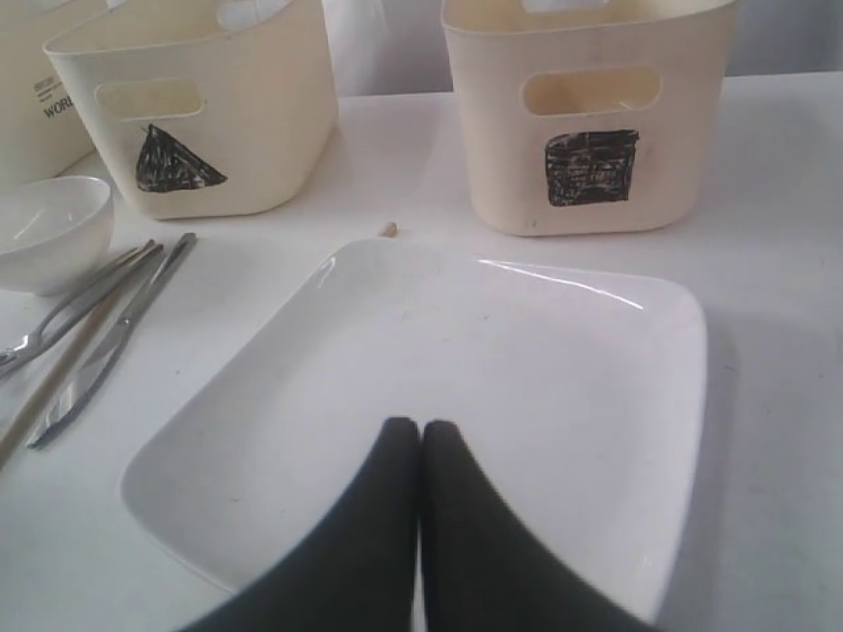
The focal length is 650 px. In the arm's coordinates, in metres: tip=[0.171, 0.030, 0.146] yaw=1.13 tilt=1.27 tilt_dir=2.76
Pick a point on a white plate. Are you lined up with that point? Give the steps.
White plate: at (435, 383)
Where the gripper would land if it went straight down: below the picture
Gap right in the picture ~ -0.016 m
Gap up in the picture ~ 0.166 m
Picture right, in the arm's axes = (cos(yaw), sin(yaw)) = (cos(1.13), sin(1.13)) = (0.427, 0.904)
Picture up, in the arm's axes = (-sin(yaw), cos(yaw)) = (-0.904, 0.427)
Move = gap right * picture right + gap up * picture up = -0.016 * (0.427, 0.904) + 0.166 * (-0.904, 0.427) = (-0.157, 0.056) m
Goal = tip + move = (0.171, 0.030) + (-0.157, 0.056) = (0.014, 0.086) m
Length of the move = sqrt((-0.157)**2 + 0.056**2) = 0.167 m
Lined up (within 0.02 m)? 0.167 >= 0.02, so no
